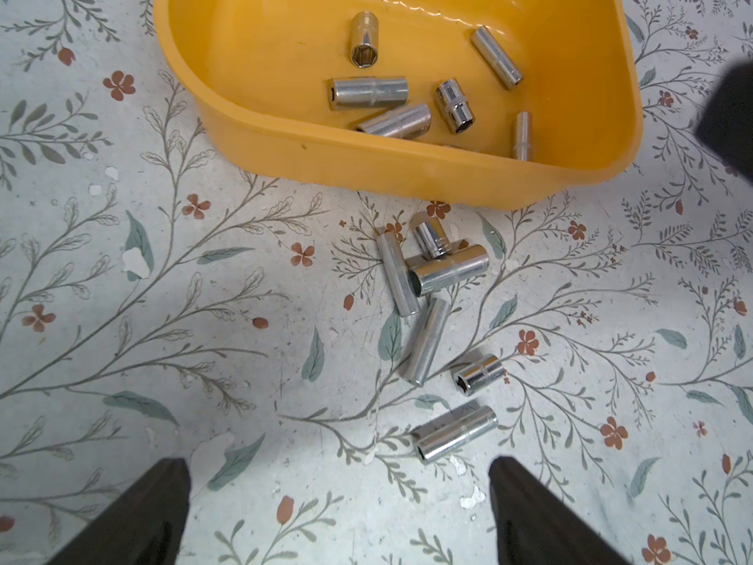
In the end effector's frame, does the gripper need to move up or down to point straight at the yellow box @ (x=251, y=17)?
Up

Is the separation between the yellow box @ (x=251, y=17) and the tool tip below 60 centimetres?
Yes

